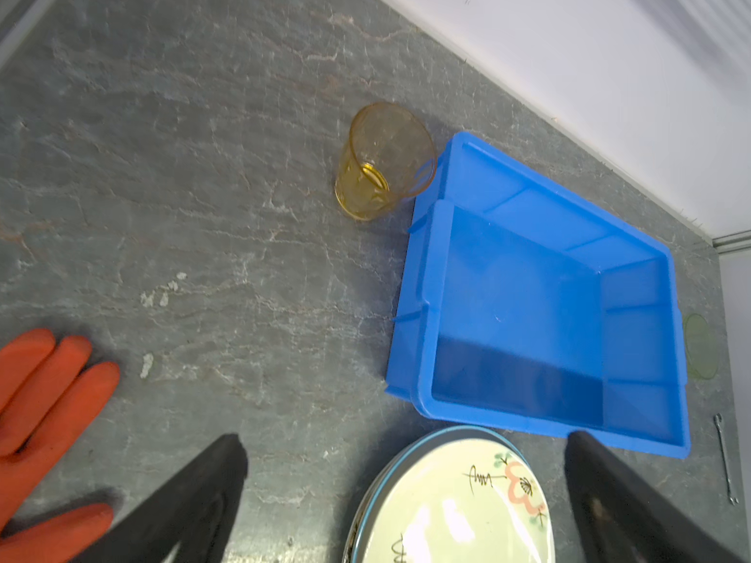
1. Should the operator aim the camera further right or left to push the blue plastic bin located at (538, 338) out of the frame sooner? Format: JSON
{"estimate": "left"}
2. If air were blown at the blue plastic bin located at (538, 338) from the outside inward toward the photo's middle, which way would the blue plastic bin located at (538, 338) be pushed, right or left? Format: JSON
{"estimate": "left"}
